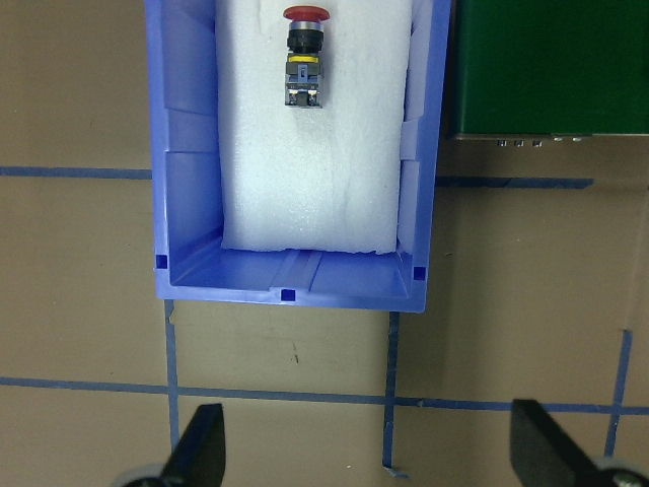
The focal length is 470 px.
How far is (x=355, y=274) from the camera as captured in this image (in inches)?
15.34

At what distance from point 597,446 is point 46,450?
0.616m

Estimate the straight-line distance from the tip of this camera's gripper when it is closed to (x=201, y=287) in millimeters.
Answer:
215

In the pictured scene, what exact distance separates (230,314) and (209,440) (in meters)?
0.372

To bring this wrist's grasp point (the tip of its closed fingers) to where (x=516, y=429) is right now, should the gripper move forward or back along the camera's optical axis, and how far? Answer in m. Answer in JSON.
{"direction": "back", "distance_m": 0.019}

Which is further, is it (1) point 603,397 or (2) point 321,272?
(1) point 603,397

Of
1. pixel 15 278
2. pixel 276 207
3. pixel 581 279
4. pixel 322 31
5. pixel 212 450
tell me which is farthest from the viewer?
pixel 15 278

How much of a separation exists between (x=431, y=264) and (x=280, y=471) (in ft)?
0.944

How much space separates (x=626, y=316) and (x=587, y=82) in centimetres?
25.1

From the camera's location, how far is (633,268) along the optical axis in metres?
0.466

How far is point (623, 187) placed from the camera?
0.448 metres

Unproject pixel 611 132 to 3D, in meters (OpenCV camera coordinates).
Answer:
(0.223, -0.088, 0.367)

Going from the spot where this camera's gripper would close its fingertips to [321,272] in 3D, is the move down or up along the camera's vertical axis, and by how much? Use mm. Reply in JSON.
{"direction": "up", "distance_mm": 35}

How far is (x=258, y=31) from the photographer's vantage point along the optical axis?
407mm

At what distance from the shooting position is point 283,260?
416mm

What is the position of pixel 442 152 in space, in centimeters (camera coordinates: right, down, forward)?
(11.0, -8.8, 44.8)

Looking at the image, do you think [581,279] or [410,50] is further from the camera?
[581,279]

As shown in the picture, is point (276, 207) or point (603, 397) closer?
point (276, 207)

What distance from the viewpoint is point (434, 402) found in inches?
19.72

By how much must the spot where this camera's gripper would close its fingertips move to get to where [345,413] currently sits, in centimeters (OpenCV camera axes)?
(0.7, 12.4, 34.9)

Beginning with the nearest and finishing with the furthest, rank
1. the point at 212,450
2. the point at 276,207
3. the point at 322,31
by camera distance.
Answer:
1. the point at 212,450
2. the point at 322,31
3. the point at 276,207

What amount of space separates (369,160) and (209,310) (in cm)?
22.9

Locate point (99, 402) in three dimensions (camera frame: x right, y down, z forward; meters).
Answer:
(-0.253, 0.175, 0.522)

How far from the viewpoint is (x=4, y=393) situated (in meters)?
0.527

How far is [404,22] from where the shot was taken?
0.398m

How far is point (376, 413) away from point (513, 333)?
167mm

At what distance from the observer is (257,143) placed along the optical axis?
1.389 ft
